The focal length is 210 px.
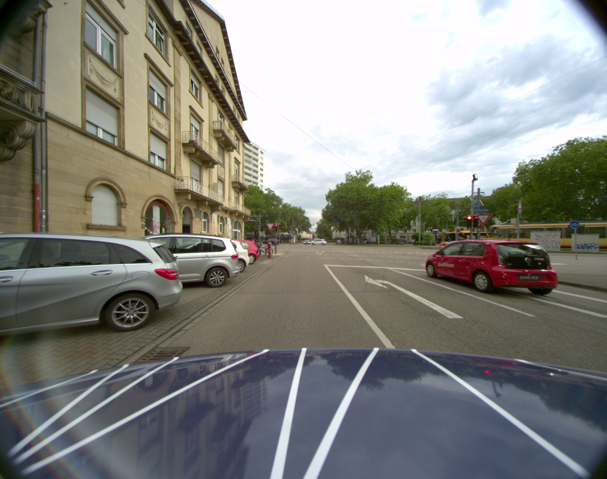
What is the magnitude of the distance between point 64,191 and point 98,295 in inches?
306

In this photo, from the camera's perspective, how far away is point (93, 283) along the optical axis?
10.5ft

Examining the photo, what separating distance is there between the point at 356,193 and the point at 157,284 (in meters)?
55.3

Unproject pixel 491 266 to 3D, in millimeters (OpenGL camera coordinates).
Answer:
(4839, -627, -5533)

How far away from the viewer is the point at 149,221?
1488 cm

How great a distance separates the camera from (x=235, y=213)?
24.6m

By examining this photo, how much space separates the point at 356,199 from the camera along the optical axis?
53.7 m

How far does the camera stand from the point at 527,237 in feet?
90.9

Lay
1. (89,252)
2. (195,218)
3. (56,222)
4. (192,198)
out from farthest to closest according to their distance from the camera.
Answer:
(195,218) > (192,198) > (56,222) > (89,252)

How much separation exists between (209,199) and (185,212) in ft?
6.87

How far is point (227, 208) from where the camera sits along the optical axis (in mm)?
22262

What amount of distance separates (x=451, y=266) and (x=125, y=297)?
8.39 metres

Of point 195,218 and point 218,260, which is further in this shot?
point 195,218

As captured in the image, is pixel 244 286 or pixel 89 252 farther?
pixel 244 286

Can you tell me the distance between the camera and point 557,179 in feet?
145

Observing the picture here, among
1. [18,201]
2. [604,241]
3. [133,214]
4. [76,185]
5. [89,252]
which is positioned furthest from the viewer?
[604,241]

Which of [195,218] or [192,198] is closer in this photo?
[192,198]

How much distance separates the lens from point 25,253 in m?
2.98

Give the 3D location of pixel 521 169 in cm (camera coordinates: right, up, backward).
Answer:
(5258, 1754, -5164)

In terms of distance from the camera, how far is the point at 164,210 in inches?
586

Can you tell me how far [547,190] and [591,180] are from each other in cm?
506

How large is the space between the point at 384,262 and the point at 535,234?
69.2ft

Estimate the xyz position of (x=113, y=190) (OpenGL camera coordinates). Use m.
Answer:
(-8.79, 2.35, -9.78)
